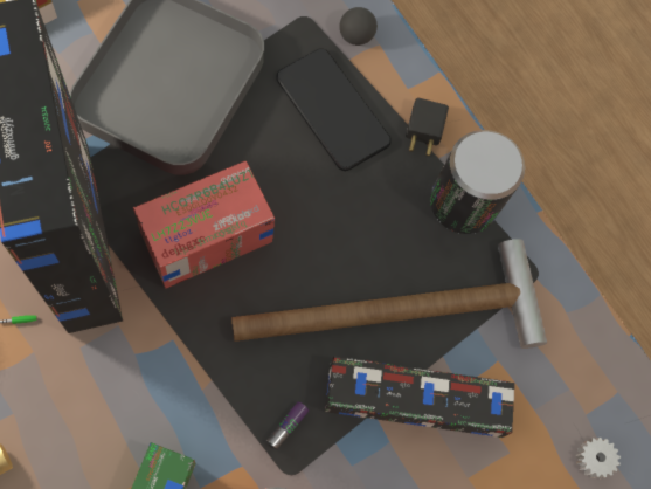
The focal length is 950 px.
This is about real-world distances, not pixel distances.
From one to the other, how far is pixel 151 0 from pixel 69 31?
10.1 cm

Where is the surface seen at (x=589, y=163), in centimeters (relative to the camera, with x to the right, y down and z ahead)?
(51.0, -15.8, 188.1)

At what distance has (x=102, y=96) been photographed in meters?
1.046

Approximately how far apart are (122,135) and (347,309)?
31.4 centimetres

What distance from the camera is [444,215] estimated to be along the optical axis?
1009mm

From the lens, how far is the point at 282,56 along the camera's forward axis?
1084 mm

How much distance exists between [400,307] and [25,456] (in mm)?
401

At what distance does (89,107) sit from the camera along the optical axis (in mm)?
1041

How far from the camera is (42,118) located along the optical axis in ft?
2.364

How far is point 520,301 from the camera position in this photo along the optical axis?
38.91 inches

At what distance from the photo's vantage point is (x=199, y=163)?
1018mm

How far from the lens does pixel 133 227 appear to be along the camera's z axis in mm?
1004

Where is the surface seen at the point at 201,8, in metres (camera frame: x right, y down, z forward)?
(-0.141, -0.269, 1.077)

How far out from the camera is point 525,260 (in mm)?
1003

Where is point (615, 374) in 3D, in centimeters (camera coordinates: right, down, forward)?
(29.6, 13.3, 99.9)
